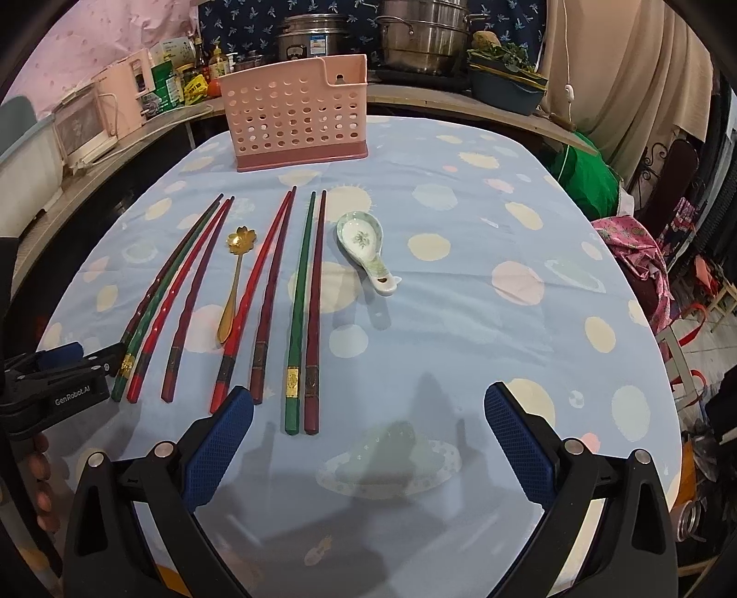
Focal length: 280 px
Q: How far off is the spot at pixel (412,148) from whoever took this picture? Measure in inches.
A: 15 inches
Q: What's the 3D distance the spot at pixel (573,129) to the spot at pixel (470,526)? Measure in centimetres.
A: 99 centimetres
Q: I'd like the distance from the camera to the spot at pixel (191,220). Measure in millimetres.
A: 269 millimetres
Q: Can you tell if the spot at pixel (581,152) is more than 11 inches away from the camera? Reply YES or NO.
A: YES
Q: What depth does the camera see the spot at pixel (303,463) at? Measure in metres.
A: 0.13 metres
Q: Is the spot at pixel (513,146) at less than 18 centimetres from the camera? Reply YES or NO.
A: NO
